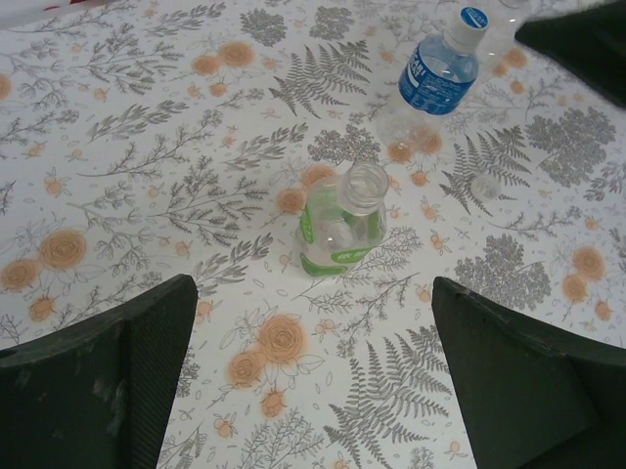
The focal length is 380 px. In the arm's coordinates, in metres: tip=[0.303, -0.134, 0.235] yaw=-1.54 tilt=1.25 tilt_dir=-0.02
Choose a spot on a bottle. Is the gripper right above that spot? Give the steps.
Bottle: pixel (440, 72)
Where the gripper would land: (278, 343)
Gap right in the picture ≈ 0.131 m
Gap up in the picture ≈ 0.226 m
Picture right, in the arm's axes = (cos(yaw), sin(yaw)) = (cos(-1.54), sin(-1.54)) = (0.031, -1.000)
Picture up, in the arm's axes = (-sin(yaw), cos(yaw)) = (1.000, 0.031)
Move = gap right × picture right + gap up × picture up = 0.131 × (0.031, -1.000) + 0.226 × (1.000, 0.031) = (0.230, -0.124) m
Goal = tip + move = (0.303, -0.134) + (0.230, -0.124) = (0.533, -0.258) m
Length of the move = √(0.230² + (-0.124)²) = 0.261 m
Lined up (within 0.02 m)? 0.261 ≥ 0.02, so no
